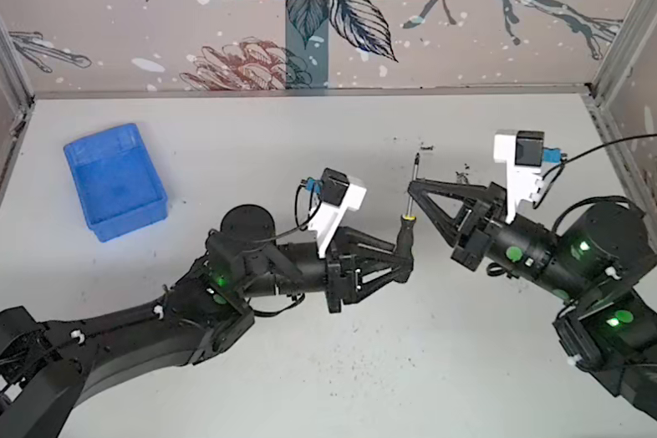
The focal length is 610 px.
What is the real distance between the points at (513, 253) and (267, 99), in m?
0.742
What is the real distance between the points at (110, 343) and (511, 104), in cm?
99.8
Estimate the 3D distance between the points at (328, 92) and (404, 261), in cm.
63.4
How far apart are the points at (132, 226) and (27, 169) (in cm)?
26.5
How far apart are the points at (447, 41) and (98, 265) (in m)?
0.768
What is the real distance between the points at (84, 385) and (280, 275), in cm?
25.0
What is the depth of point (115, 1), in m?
1.113
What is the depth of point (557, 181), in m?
0.588
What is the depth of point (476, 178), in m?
1.096
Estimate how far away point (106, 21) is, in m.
1.144
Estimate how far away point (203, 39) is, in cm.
119.0
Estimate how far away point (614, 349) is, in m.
0.551
